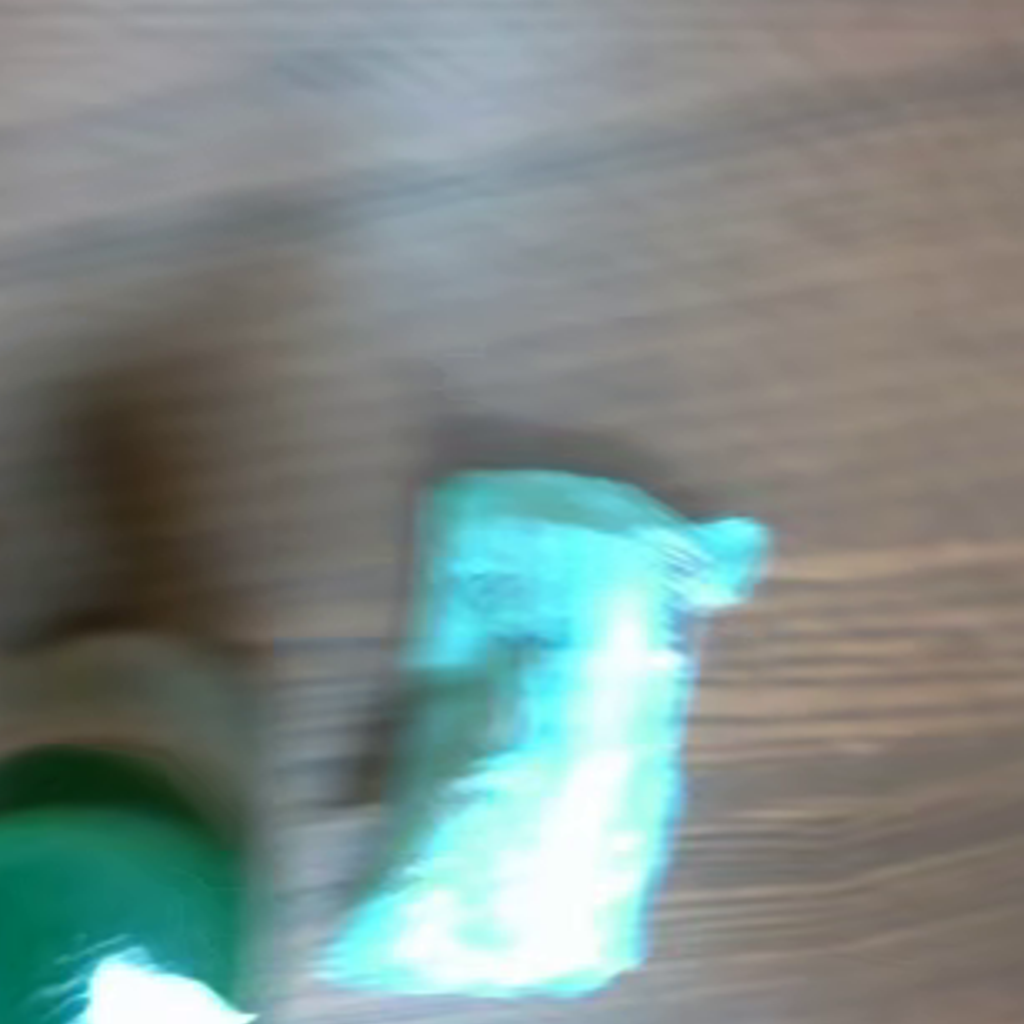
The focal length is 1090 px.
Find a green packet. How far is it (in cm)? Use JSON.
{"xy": [572, 575], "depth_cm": 22.6}
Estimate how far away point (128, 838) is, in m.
0.164
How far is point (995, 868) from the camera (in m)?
0.300
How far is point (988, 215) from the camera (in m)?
0.257
